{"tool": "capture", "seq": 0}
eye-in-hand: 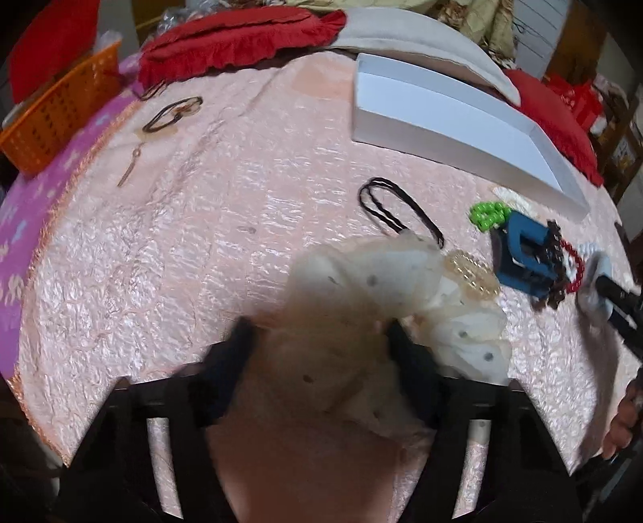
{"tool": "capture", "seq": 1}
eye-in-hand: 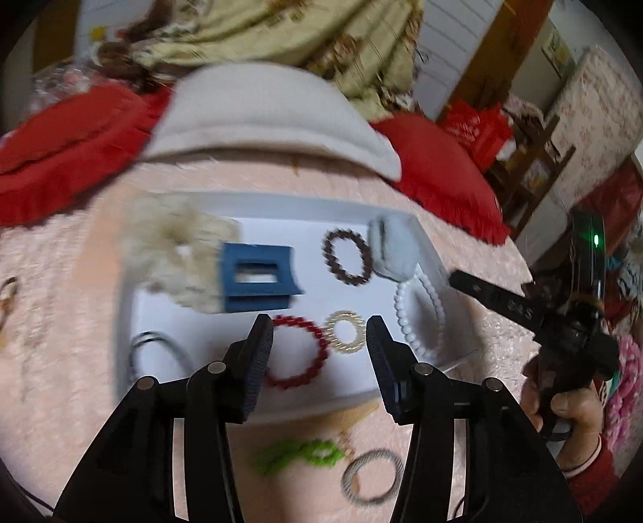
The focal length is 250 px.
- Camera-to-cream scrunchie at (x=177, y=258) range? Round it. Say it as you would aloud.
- eighteen centimetres
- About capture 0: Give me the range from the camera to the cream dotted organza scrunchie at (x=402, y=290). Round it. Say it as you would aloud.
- ten centimetres
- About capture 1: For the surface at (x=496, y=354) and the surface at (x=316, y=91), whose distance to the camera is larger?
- the surface at (x=316, y=91)
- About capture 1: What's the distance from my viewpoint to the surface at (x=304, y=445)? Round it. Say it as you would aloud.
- fifteen centimetres
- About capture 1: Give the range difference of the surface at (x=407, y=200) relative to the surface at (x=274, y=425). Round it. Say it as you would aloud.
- twenty-five centimetres
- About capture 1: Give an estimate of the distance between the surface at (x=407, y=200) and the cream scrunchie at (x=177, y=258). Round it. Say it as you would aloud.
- thirty-seven centimetres
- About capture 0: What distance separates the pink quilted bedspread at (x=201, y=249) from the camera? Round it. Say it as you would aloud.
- fourteen centimetres
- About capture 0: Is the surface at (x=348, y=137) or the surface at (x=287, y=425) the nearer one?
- the surface at (x=287, y=425)
